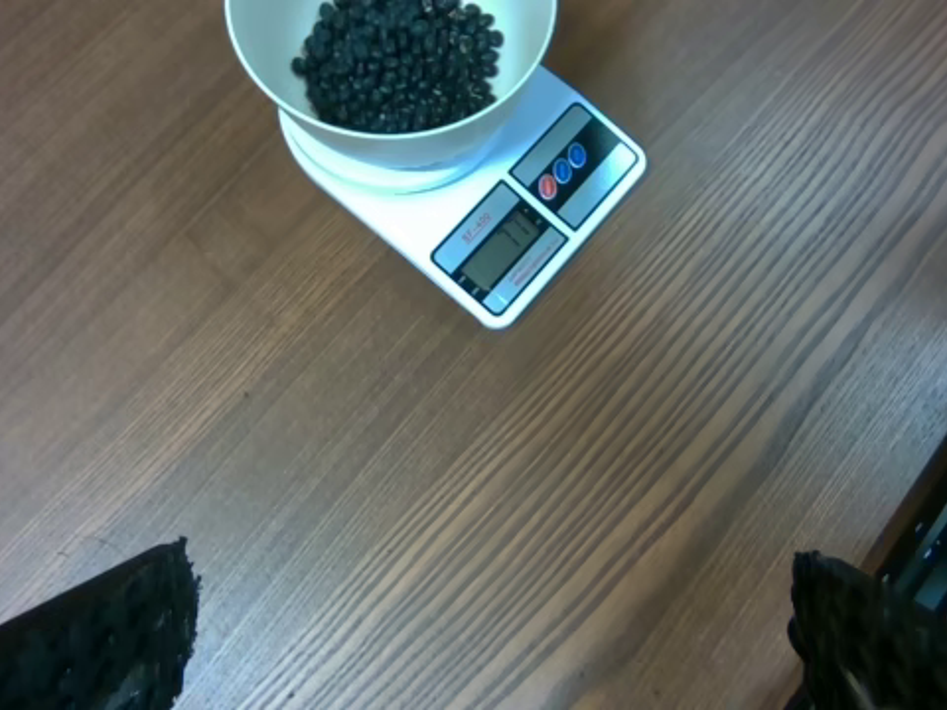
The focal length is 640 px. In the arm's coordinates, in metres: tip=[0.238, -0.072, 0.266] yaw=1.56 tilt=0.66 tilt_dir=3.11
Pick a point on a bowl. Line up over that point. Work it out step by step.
Bowl: pixel (271, 48)
Spot straight below the gripper: (497, 515)
Error right in the image ≈ -0.127 m
Error up in the image ≈ 0.251 m
Image right, in the arm's axes = (cos(yaw), sin(yaw)) = (cos(1.56), sin(1.56)) = (0.011, 1.000)
Image up, in the arm's axes = (-sin(yaw), cos(yaw)) = (-1.000, 0.011)
Move = error right × image right + error up × image up = -0.127 × (0.011, 1.000) + 0.251 × (-1.000, 0.011) = (-0.252, -0.124) m
New position = tip + move = (0.238, -0.072) + (-0.252, -0.124) = (-0.014, -0.196) m
Length of the move = √((-0.252)² + (-0.124)²) = 0.281 m
Lined up to begin with (within 0.02 m)? 0.281 ≥ 0.02, so no
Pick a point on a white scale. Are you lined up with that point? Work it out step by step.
White scale: pixel (490, 217)
Spot straight below the gripper: (497, 515)
Error right in the image ≈ -0.006 m
Error up in the image ≈ 0.174 m
Image right, in the arm's axes = (cos(yaw), sin(yaw)) = (cos(1.56), sin(1.56)) = (0.011, 1.000)
Image up, in the arm's axes = (-sin(yaw), cos(yaw)) = (-1.000, 0.011)
Move = error right × image right + error up × image up = -0.006 × (0.011, 1.000) + 0.174 × (-1.000, 0.011) = (-0.174, -0.004) m
New position = tip + move = (0.238, -0.072) + (-0.174, -0.004) = (0.064, -0.076) m
Length of the move = √((-0.174)² + (-0.004)²) = 0.174 m
Lined up (within 0.02 m)? 0.174 ≥ 0.02, so no
